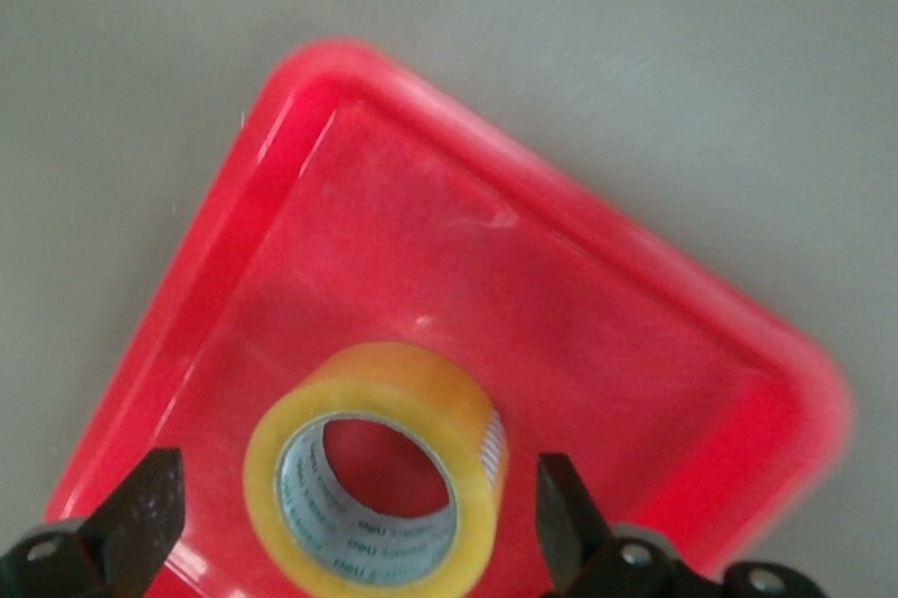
The tape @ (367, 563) lies ahead of the gripper tips, along the gripper axis, by 98mm.
